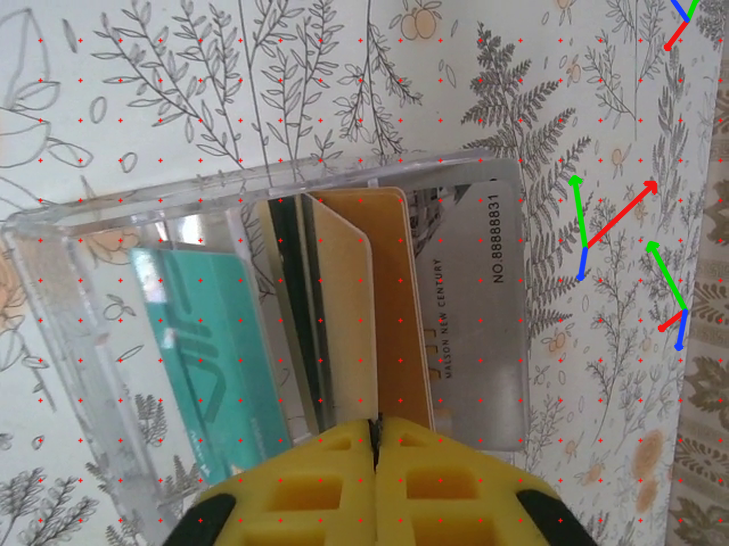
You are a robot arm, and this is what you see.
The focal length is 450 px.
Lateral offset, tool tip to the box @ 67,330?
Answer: left 3.5 in
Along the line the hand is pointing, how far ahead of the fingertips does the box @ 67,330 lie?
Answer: 1.7 in
